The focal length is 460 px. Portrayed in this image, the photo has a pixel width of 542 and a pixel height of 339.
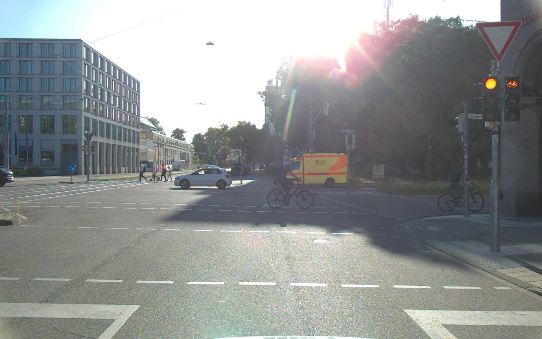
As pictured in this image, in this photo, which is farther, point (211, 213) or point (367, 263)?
point (211, 213)

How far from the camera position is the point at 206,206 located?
17.5m

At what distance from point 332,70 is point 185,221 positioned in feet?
111

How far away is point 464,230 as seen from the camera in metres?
11.2

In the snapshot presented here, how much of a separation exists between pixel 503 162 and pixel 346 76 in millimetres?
31633

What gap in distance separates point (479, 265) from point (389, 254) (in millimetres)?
1582

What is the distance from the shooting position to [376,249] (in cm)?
915

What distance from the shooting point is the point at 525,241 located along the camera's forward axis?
937cm

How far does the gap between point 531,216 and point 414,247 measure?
6019 mm

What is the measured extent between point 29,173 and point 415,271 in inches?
2954

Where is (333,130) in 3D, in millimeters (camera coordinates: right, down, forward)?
(5630, -3344, 44077)

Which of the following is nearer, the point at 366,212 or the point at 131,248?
the point at 131,248

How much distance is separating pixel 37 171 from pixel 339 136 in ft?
173

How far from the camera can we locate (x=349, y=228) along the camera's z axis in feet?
39.8

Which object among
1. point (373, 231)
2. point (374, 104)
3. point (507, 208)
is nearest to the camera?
point (373, 231)

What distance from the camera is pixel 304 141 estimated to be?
45.8m

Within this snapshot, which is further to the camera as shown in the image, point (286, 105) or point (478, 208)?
point (286, 105)

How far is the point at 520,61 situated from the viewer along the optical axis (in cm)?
1347

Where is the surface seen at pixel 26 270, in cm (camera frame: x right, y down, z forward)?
(-364, 144, 666)

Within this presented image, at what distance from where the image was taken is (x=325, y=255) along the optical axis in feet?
27.6

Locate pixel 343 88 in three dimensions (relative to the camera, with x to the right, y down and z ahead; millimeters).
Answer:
(6994, -7626, 46770)

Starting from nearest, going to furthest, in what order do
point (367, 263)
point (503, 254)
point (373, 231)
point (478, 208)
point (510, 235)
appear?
point (367, 263)
point (503, 254)
point (510, 235)
point (373, 231)
point (478, 208)

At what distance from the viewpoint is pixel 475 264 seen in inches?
307
